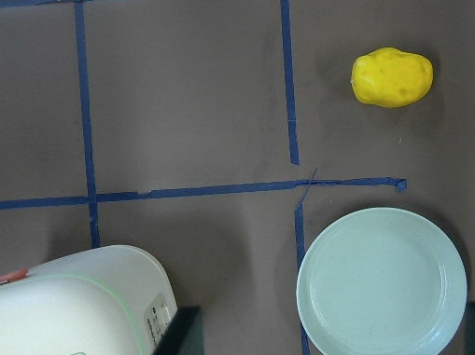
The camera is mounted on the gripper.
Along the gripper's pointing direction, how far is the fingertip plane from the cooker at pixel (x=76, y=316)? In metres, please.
0.176 m
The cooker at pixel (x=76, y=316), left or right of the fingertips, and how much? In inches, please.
left 7.5 in
